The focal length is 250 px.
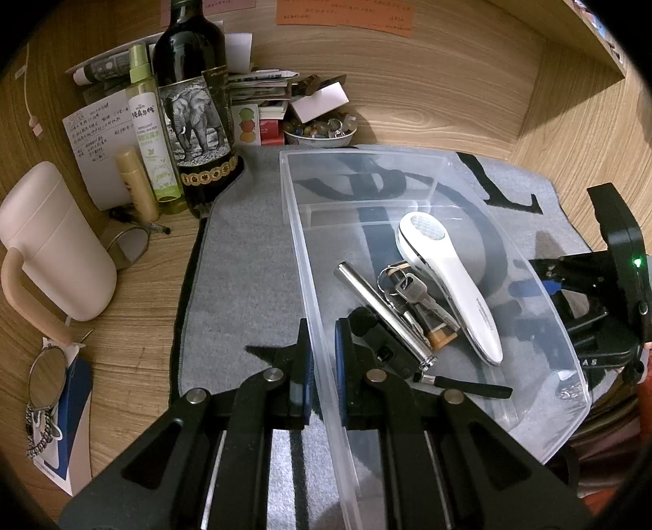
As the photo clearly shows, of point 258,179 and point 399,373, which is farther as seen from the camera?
point 258,179

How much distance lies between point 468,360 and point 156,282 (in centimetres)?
29.3

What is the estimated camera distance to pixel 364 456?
0.125 meters

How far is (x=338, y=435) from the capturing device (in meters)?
0.081

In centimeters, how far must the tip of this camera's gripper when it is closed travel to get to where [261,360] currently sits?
6.5

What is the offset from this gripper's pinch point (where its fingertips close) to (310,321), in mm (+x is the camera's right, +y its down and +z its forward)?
(-7, -10, -25)

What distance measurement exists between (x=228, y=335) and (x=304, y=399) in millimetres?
122

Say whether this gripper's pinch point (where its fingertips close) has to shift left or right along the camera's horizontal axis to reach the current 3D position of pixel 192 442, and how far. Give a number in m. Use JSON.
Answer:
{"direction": "left", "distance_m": 0.034}

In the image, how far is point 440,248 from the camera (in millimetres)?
192

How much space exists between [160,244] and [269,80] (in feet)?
0.737

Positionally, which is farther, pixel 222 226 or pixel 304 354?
pixel 222 226

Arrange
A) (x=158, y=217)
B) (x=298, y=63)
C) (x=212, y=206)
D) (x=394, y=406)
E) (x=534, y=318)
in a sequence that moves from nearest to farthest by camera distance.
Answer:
(x=394, y=406)
(x=534, y=318)
(x=212, y=206)
(x=158, y=217)
(x=298, y=63)

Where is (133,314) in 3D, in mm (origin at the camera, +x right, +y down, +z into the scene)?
(-184, 48, 183)

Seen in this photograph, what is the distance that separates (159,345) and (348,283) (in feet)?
0.550

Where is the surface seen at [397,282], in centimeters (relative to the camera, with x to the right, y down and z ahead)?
(5.6, 1.5, 19.4)

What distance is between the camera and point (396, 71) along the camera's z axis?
313 millimetres

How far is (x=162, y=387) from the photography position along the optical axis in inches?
5.79

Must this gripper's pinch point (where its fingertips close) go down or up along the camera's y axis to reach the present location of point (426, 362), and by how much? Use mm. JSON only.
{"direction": "down", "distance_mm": 33}

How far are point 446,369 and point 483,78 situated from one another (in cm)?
50.5

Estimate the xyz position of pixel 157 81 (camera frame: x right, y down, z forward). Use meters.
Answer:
(-0.149, -0.160, 0.137)

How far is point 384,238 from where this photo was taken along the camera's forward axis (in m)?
0.241

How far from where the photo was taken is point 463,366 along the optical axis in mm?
165

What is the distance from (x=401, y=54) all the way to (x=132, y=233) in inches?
18.81

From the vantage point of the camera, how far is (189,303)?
0.615 feet

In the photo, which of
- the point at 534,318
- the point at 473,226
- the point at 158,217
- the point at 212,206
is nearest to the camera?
the point at 534,318

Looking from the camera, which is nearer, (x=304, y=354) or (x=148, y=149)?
(x=304, y=354)

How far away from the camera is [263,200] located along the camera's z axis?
260mm
